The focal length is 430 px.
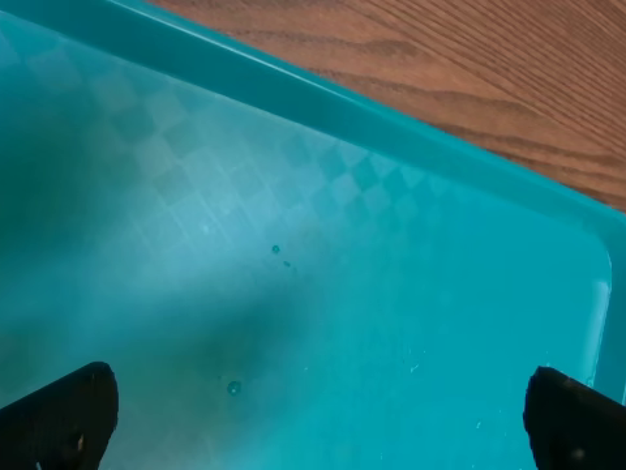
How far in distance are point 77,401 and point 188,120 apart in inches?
4.33

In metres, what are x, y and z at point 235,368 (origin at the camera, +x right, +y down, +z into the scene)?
(-0.032, 0.055, 0.174)

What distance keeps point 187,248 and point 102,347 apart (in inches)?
1.81

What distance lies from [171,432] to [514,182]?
20.1cm

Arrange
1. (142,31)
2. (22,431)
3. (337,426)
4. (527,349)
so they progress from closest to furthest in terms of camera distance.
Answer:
(22,431), (142,31), (337,426), (527,349)

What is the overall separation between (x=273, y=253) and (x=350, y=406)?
8.3 cm

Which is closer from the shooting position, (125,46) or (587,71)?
(125,46)

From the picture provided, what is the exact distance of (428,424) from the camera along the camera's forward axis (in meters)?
0.22

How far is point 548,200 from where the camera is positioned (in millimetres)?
239

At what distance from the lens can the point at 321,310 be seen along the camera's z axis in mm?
189

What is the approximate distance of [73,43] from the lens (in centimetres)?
14.4

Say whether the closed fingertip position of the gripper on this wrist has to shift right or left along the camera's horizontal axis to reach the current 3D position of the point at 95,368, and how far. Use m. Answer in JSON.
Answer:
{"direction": "left", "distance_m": 0.047}

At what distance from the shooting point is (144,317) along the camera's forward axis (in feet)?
0.52

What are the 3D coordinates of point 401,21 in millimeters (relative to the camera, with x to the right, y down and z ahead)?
(43, -103, 204)

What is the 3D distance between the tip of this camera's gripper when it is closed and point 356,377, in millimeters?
111

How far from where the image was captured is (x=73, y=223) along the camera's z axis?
0.482 feet

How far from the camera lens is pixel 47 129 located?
14.2 cm

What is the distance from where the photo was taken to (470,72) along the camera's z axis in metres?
0.22

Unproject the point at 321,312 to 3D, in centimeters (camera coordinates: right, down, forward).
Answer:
(0.4, 3.5, 18.9)

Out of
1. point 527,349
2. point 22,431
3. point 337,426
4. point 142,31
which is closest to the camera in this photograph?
point 22,431

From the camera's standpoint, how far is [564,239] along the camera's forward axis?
0.856ft

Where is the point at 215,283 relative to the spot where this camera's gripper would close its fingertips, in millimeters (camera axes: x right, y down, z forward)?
(-39, -15, 74)

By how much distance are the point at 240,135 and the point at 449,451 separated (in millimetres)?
196

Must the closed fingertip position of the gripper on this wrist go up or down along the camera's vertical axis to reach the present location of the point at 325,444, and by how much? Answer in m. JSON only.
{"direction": "down", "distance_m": 0.062}

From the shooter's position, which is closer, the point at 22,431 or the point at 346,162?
the point at 22,431

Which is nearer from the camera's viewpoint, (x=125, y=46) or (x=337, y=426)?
(x=125, y=46)

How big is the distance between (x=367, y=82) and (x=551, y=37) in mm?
138
